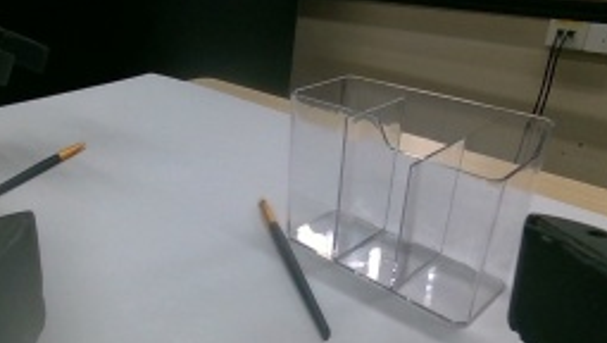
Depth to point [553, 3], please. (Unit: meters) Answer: It's about 1.078 m away.
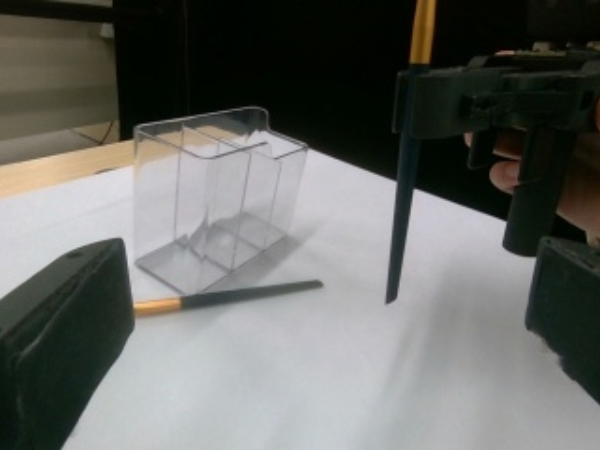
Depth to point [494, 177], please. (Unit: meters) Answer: It's about 0.236 m away.
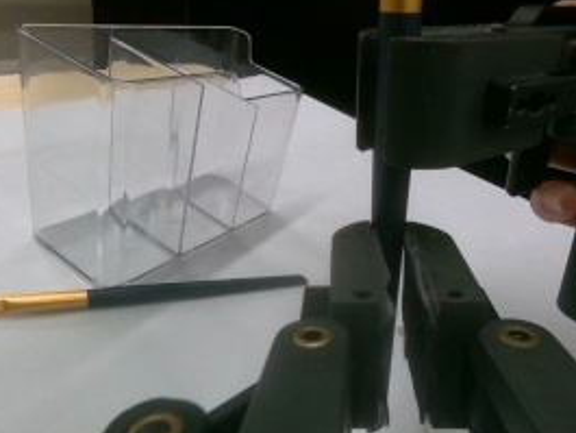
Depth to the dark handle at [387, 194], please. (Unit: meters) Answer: It's about 0.086 m away.
